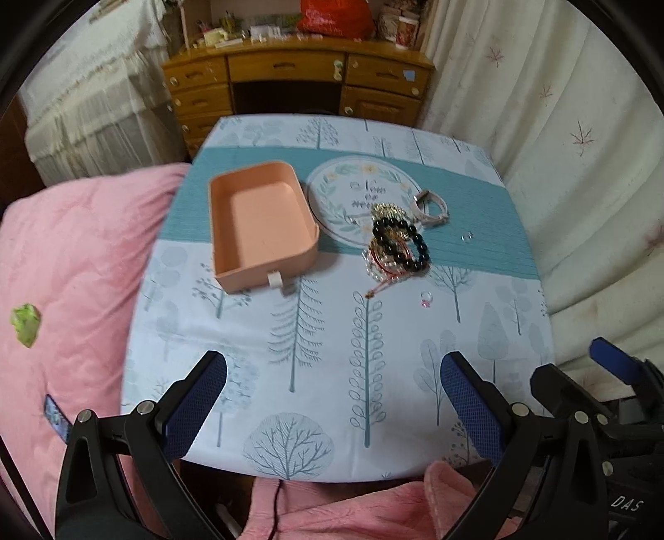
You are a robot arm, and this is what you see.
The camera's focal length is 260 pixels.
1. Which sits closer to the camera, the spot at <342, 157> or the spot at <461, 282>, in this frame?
the spot at <461, 282>
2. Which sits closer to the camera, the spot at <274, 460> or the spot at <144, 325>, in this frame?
the spot at <274, 460>
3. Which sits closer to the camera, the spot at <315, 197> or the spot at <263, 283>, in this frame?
the spot at <263, 283>
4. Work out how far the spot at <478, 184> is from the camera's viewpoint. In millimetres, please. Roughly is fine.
444 millimeters
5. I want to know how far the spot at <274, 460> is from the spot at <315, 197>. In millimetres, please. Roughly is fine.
367 millimeters
